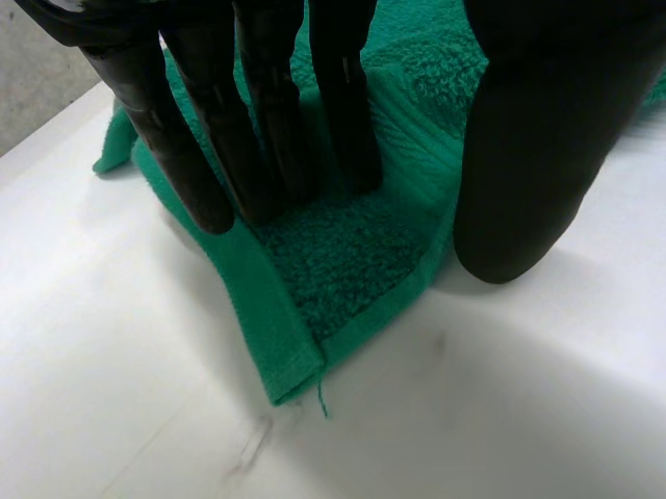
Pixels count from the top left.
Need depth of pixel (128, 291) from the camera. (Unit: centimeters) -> 24.0 cm
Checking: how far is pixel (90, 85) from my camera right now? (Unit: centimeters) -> 52.9 cm
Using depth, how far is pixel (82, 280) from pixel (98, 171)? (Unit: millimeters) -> 117 mm
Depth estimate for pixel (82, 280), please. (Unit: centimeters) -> 25.5 cm
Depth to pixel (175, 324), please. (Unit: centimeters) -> 21.9 cm
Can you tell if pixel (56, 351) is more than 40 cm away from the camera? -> no
